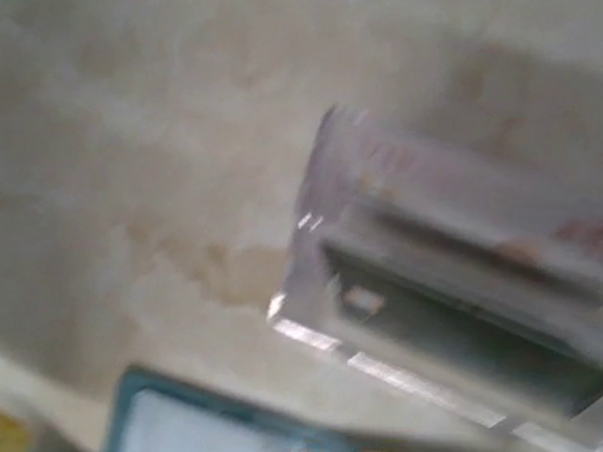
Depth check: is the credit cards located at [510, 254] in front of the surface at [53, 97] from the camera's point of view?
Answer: yes
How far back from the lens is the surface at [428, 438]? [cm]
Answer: Its depth is about 22.3 cm.
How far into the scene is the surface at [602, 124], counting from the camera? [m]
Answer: Around 0.211 m.
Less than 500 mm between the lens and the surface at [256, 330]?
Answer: yes
